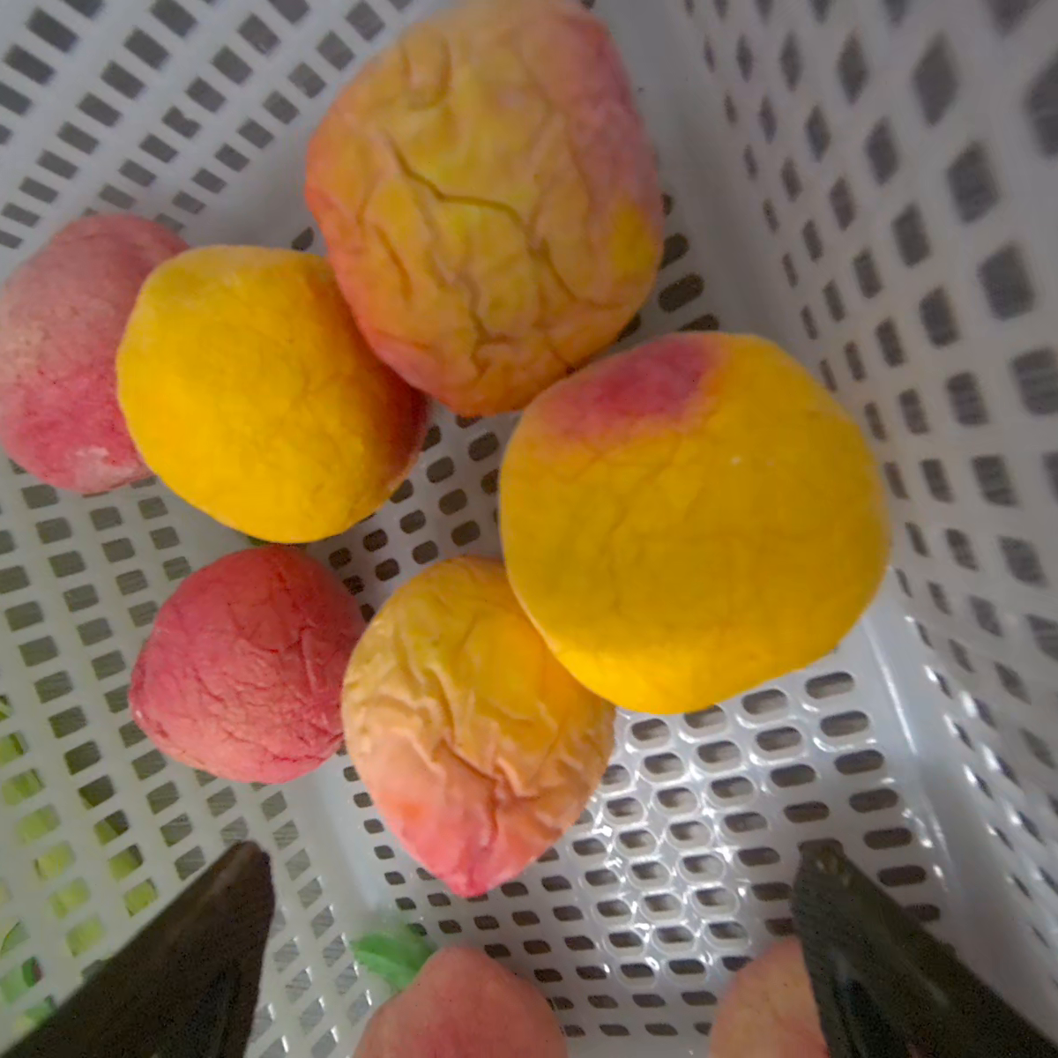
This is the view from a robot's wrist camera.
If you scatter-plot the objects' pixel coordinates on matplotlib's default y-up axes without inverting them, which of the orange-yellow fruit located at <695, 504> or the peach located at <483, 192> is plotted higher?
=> the orange-yellow fruit
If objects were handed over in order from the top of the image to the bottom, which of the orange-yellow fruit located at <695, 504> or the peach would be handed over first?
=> the peach
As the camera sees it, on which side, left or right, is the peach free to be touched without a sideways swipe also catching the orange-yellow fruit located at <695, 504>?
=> left
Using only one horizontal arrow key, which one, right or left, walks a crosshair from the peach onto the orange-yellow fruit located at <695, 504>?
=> right
